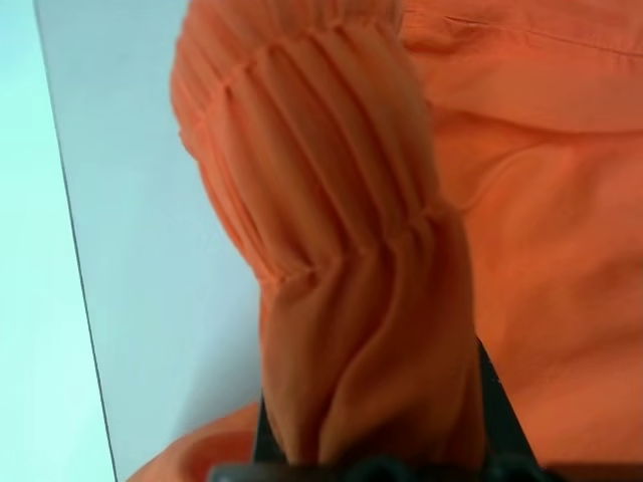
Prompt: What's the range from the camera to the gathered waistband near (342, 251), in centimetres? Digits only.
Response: 7.8

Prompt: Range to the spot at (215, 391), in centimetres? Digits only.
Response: 22.6

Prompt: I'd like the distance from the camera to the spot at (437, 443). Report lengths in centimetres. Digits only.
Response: 6.7

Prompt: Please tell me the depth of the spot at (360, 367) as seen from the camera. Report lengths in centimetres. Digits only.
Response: 7.1

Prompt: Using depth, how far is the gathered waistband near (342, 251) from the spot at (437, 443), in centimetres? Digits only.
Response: 3.8

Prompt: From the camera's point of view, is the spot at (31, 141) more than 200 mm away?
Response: Yes.

